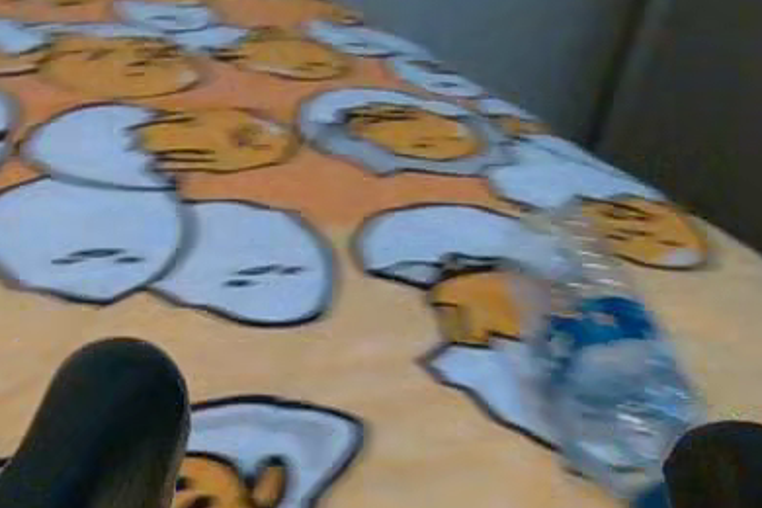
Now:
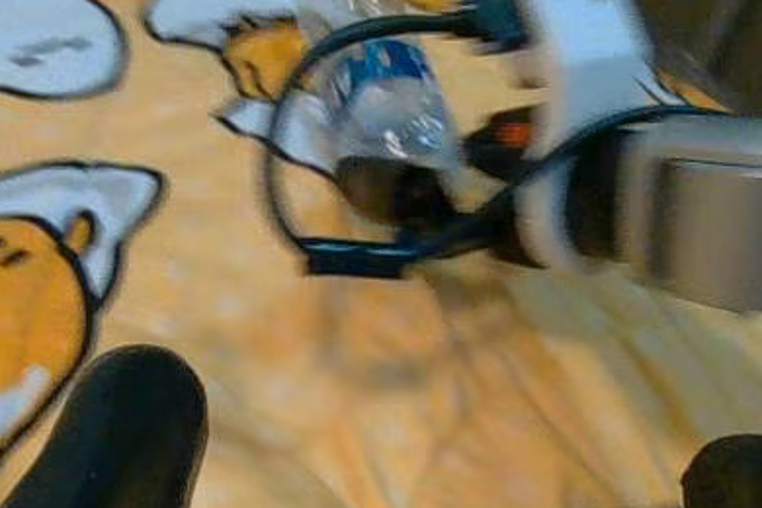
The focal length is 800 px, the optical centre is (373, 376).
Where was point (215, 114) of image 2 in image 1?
[420, 358]
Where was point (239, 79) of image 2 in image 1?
[445, 322]
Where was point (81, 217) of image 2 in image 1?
[274, 464]
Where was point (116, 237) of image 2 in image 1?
[309, 493]
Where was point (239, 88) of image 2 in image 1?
[445, 333]
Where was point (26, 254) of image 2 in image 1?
[211, 503]
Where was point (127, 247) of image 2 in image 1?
[321, 507]
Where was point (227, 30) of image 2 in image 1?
[435, 269]
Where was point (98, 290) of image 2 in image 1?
out of view
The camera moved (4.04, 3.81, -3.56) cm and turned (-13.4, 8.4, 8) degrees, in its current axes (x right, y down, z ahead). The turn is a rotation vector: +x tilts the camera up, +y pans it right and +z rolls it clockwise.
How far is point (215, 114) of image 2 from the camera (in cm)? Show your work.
Same point in image 1: (420, 358)
Lens distortion: small
Corrected for the turn = (420, 358) rotated by (13.4, -8.4, -8) degrees = (285, 168)
Disparity in x = 285 − 215 = 70 px
Pixels from centre = 285 − 373 = -88 px
Depth = (focal length × move right − pixels from centre × move ahead) ÷ disparity = (800 × 4.04 − (-88) × (-3.56)) ÷ 70 = (3232 − 313.28) ÷ 70 = 2918.72 ÷ 70 = 41.7 cm
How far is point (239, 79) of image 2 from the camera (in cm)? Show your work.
Same point in image 1: (445, 322)
Lens distortion: small
Corrected for the turn = (445, 322) rotated by (13.4, -8.4, -8) degrees = (306, 126)
Disparity in x = 306 − 239 = 67 px
Pixels from centre = 306 − 373 = -67 px
Depth = (focal length × move right − pixels from centre × move ahead) ÷ disparity = (800 × 4.04 − (-67) × (-3.56)) ÷ 67 = (3232 − 238.52) ÷ 67 = 2993.48 ÷ 67 = 44.7 cm
